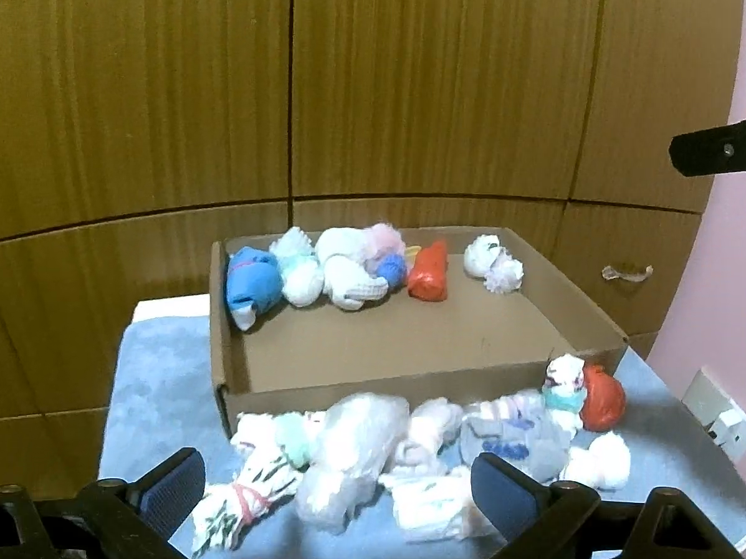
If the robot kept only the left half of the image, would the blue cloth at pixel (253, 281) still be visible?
Yes.
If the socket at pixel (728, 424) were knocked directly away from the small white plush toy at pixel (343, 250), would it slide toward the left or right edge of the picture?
Right.
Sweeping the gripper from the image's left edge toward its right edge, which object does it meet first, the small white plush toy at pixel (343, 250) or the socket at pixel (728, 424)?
The small white plush toy.
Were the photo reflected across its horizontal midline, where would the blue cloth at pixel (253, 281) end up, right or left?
Left.
